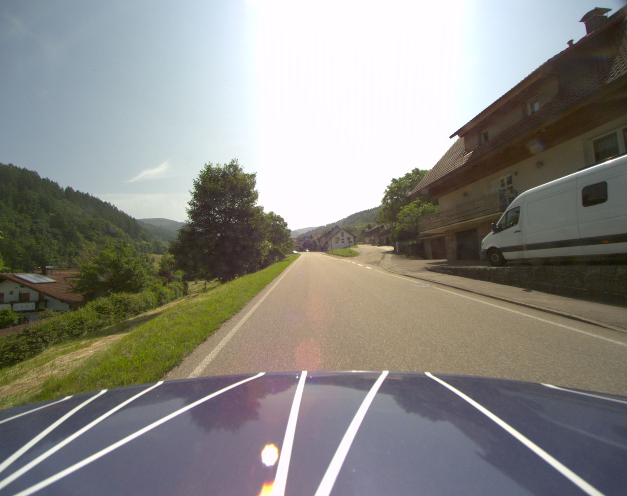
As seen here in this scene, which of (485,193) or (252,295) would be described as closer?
(252,295)

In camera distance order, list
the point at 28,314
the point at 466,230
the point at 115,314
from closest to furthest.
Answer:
the point at 466,230, the point at 115,314, the point at 28,314

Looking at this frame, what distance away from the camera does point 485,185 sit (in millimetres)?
14561

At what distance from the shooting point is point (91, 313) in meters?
18.2

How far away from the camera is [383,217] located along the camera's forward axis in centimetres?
3997

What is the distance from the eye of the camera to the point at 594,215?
6.26 metres

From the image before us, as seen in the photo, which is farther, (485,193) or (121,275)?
(121,275)

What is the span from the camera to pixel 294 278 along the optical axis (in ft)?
46.5

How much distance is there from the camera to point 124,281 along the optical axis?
91.0ft

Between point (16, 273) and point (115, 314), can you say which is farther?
point (16, 273)

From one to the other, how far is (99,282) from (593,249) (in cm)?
3755

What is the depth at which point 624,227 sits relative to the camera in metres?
5.66

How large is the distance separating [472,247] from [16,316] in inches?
1605

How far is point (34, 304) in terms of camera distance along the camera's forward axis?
25.1 metres

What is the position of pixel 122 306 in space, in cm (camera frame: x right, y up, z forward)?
(-1788, -547, 2166)

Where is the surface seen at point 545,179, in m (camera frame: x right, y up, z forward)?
(10.53, 3.09, 11.37)

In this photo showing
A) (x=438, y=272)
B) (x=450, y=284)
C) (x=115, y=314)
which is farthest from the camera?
(x=115, y=314)

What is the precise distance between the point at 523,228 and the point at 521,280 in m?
1.73

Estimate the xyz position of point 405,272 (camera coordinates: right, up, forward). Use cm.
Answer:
(570, -153, 1521)

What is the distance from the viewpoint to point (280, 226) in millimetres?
35084

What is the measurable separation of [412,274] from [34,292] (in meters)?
39.8

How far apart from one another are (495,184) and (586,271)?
931cm

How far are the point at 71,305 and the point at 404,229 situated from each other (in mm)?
40849
